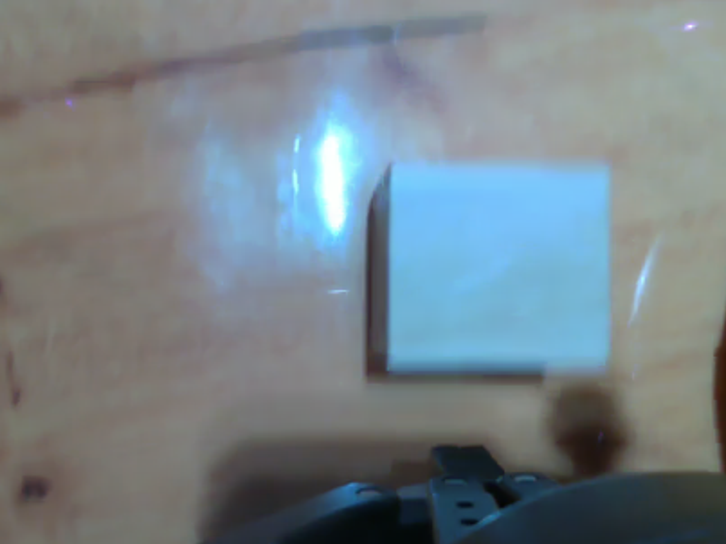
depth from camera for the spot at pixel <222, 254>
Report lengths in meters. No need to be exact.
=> 0.28m
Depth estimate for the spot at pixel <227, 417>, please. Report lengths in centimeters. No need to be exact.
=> 28cm
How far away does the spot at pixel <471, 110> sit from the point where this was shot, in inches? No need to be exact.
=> 11in
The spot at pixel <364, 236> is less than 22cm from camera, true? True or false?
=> false
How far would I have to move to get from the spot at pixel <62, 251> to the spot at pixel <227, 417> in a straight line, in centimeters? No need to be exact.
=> 8cm
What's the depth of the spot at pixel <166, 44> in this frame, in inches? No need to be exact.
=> 11in
